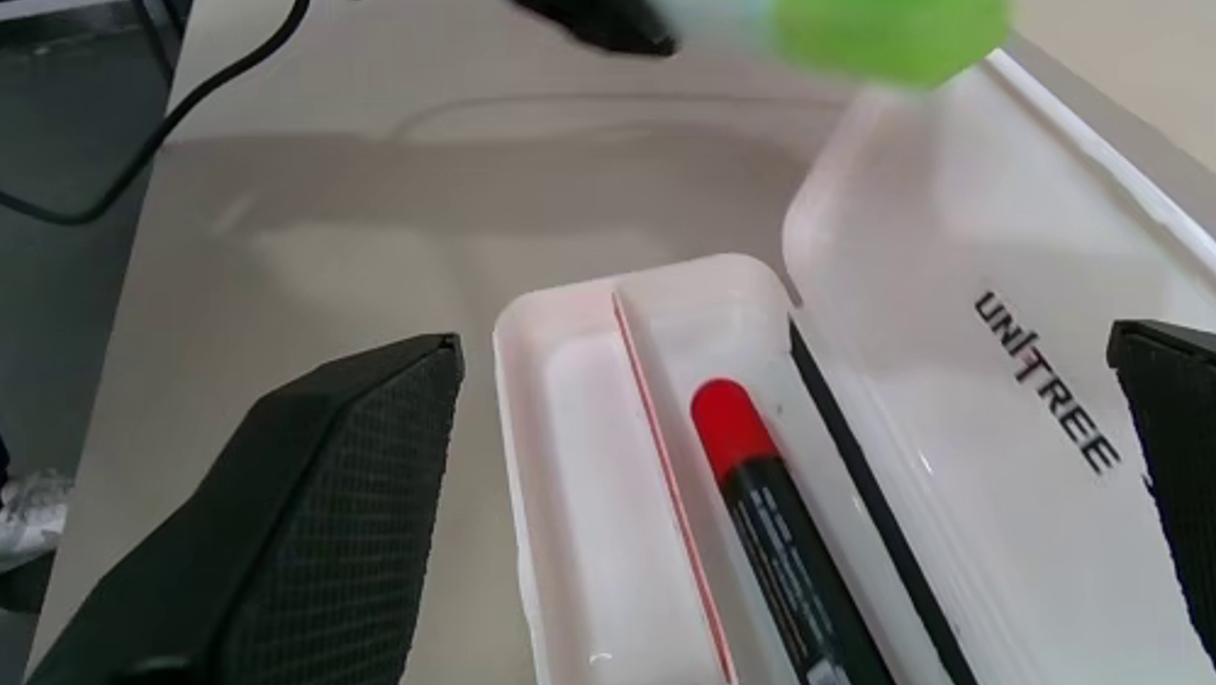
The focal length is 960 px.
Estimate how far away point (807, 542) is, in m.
0.215
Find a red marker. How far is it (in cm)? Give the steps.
Location: (812, 622)
Endpoints: (784, 644), (856, 608)
Size in the image = sqrt((856 - 784)^2 + (644 - 608)^2) = 80 px
Physical size: about 1.7 cm
Depth = focal length * physical size / size in the image = 960 * 1.7 / 80 = 20.4 cm
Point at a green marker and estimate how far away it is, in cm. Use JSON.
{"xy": [837, 6], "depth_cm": 16.6}
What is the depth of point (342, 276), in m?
0.328
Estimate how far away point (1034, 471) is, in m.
0.197
